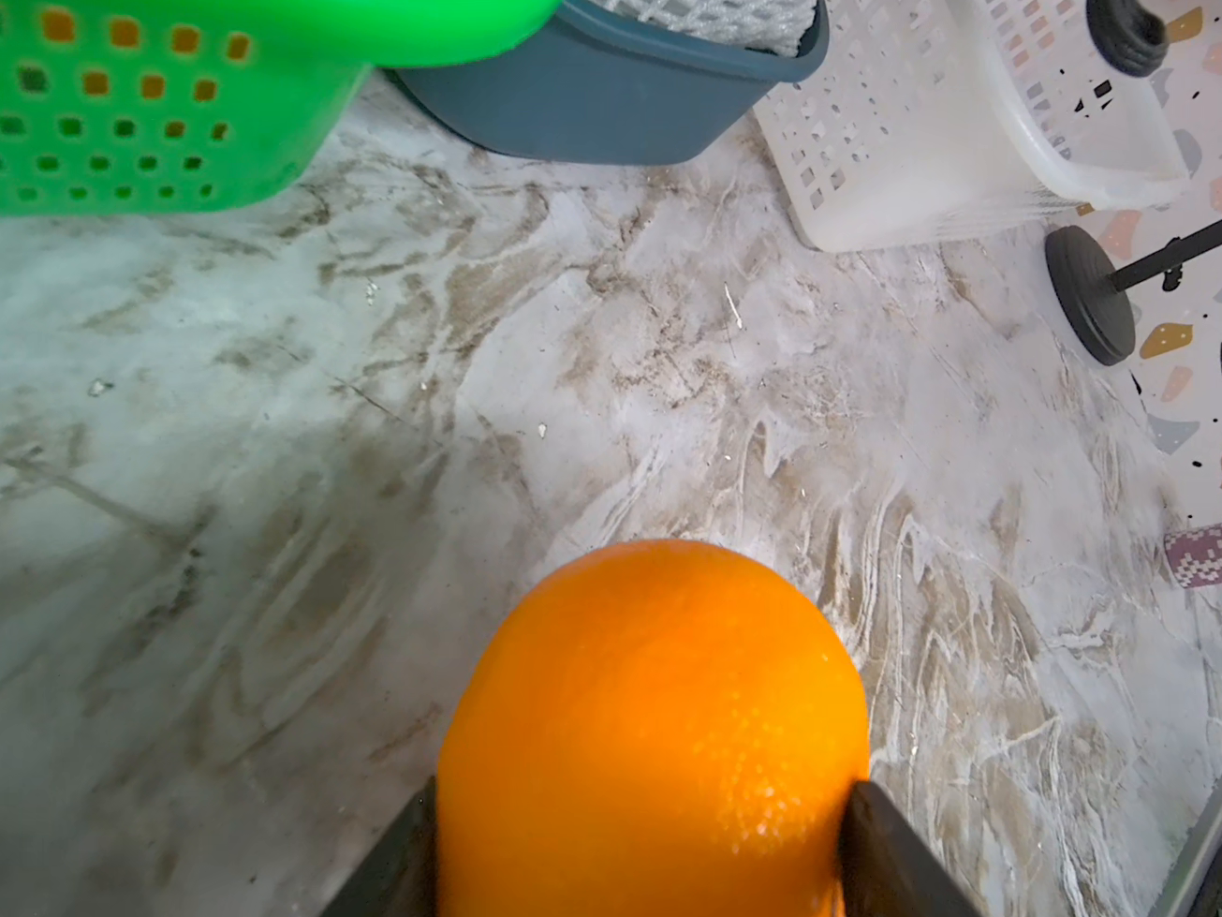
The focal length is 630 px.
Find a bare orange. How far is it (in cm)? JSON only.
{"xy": [651, 770], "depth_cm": 7.4}
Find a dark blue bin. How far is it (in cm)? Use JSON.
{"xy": [613, 91], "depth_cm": 18.1}
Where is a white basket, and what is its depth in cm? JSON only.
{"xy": [963, 122], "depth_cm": 20.9}
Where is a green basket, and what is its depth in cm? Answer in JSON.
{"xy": [26, 44], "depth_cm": 8.4}
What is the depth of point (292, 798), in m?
0.13
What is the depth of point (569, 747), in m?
0.08
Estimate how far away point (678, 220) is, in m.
0.25
